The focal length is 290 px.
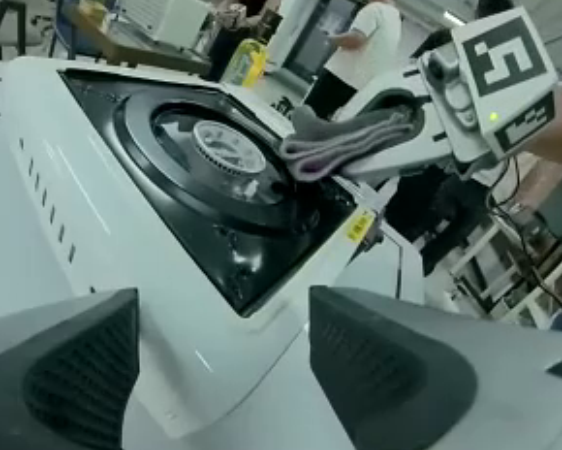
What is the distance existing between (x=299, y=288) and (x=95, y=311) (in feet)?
0.294

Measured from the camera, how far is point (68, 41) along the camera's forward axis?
113.7 centimetres

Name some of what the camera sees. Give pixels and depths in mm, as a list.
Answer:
- cloth (353,138): 245 mm

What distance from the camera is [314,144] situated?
0.816ft

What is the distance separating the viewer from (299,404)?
0.742 ft

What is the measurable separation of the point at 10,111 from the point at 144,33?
4.774 ft

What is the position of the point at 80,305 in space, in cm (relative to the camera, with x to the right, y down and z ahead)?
(-5.9, 2.7, 7.8)

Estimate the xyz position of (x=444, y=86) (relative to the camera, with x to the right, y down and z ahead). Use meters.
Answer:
(0.140, -0.106, 0.214)

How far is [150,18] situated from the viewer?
105.0 centimetres

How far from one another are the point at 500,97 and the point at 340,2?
19.679 feet

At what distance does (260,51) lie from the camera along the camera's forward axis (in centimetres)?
44.8

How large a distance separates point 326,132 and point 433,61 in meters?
0.109

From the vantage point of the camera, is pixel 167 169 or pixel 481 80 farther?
pixel 481 80

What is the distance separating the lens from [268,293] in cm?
13.5

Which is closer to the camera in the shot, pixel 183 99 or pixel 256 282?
pixel 256 282

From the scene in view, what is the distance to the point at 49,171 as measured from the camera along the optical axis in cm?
10.7

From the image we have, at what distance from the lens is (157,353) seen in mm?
111
